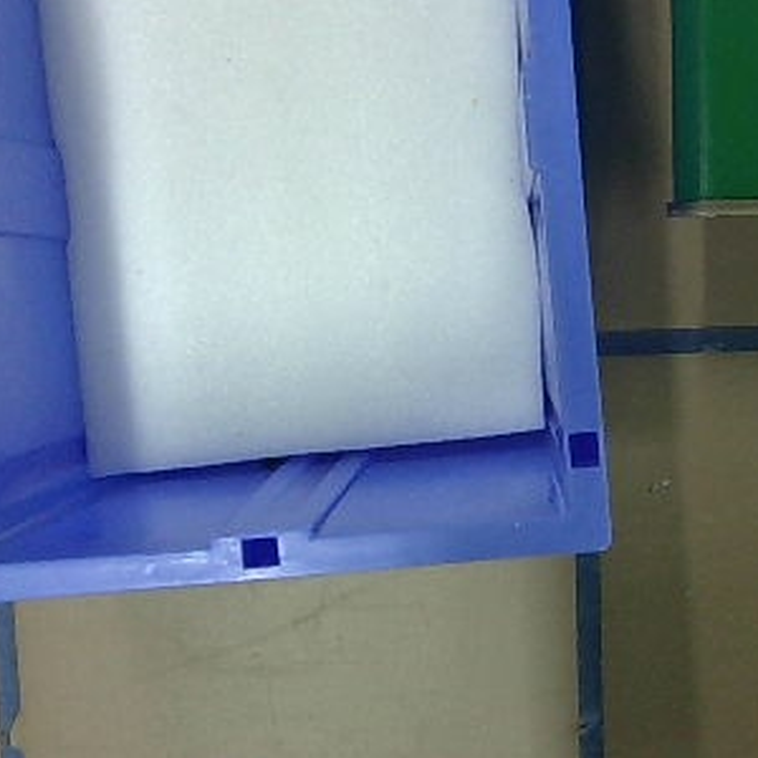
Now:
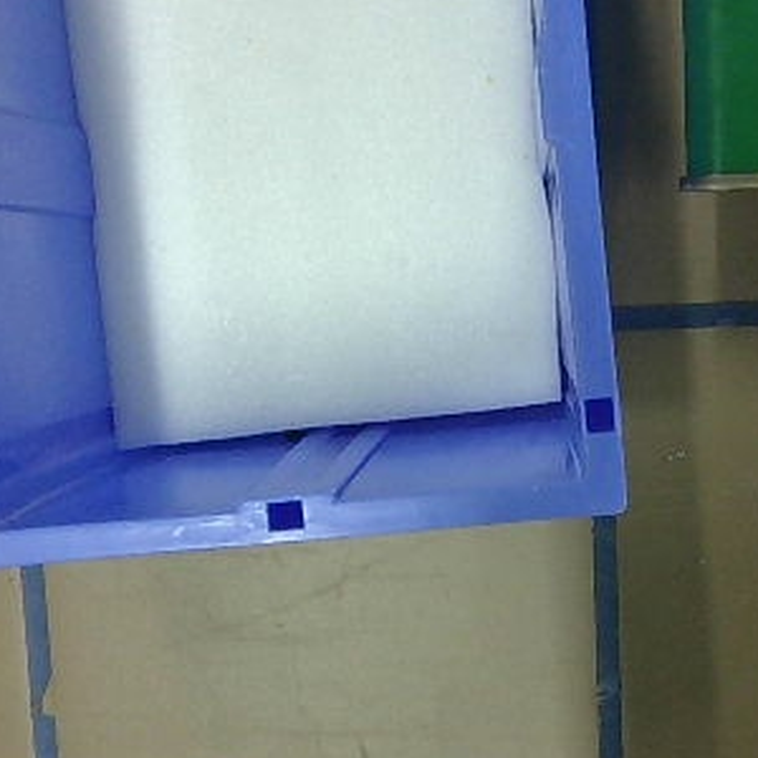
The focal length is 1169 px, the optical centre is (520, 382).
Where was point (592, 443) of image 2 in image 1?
[576, 479]
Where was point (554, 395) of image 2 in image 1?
[537, 423]
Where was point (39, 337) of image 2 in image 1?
[8, 363]
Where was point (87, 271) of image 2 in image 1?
[59, 294]
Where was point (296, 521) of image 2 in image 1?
[272, 558]
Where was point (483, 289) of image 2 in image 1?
[466, 315]
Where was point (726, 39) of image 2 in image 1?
[714, 64]
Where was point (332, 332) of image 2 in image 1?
[311, 358]
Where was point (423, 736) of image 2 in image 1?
out of view
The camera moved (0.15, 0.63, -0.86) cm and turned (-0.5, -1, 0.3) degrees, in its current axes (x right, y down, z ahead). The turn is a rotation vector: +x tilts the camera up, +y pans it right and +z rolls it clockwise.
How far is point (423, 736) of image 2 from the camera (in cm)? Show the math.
Same point in image 1: out of view, so can't triangulate
Estimated depth ≈ 49.7 cm
